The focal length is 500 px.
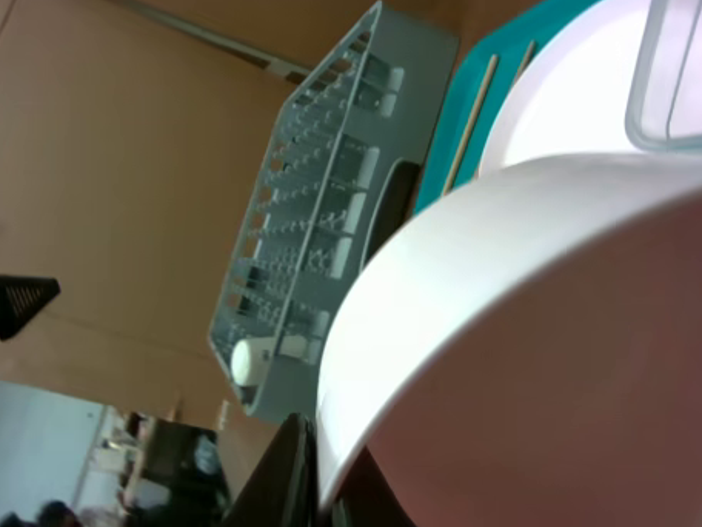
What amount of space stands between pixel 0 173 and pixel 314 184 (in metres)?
0.624

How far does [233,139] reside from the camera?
3.520 ft

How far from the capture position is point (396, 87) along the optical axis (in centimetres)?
54.7

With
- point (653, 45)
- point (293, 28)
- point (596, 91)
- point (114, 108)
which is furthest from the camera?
point (114, 108)

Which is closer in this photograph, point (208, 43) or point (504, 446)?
point (504, 446)

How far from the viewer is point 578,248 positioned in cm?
6.5

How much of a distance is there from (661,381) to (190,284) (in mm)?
1010

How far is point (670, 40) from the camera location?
0.191 metres

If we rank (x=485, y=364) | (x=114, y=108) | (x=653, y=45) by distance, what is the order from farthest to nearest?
(x=114, y=108)
(x=653, y=45)
(x=485, y=364)

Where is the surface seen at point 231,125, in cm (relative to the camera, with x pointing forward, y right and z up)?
(107.1, -26.1, 30.0)

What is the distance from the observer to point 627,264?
0.400 ft

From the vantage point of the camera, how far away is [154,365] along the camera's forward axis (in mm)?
1026

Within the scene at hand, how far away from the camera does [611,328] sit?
0.441ft

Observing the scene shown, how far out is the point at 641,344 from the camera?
13.5 cm

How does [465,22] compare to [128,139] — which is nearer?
[465,22]

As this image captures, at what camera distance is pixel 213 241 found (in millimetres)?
1065

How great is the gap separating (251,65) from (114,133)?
32.7cm

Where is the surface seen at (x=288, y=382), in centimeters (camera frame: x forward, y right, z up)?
(53.0, -6.7, -12.7)

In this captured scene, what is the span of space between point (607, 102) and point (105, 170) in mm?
938

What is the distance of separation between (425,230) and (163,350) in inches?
40.78

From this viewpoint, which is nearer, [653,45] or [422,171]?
[653,45]

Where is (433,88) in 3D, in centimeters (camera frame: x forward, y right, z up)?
(56.0, 9.0, 19.4)

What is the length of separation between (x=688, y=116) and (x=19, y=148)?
108.6 cm
